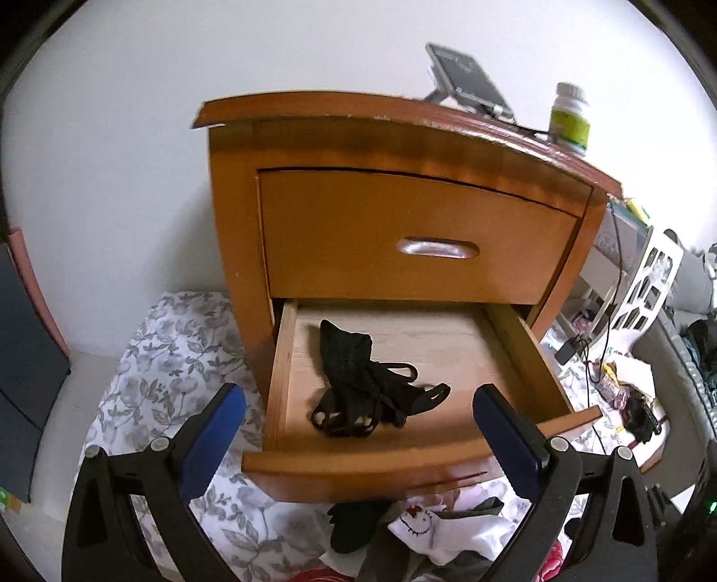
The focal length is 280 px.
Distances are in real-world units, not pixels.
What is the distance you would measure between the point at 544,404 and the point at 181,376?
67.1 cm

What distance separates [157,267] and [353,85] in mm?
731

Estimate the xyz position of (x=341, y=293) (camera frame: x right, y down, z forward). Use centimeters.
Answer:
(-1.8, -1.6, 31.2)

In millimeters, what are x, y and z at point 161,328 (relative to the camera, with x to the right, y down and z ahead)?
(-515, 53, 589)

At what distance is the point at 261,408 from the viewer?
47.3cm

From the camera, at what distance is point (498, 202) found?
0.808 feet

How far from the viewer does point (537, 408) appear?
0.311 metres

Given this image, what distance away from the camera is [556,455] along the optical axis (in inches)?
2.21

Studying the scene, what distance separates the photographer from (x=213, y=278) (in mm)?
713

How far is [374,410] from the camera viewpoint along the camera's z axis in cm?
29.2

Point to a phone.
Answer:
(466,81)

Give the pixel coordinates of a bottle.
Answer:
(569,117)

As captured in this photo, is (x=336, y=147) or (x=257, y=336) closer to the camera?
(x=336, y=147)

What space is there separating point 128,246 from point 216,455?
876 mm

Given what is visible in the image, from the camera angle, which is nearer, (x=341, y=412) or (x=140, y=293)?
(x=341, y=412)

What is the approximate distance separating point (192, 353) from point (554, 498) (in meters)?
0.666

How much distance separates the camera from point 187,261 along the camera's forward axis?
0.667 metres

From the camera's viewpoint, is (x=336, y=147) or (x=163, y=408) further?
(x=163, y=408)

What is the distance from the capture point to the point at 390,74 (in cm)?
41.7
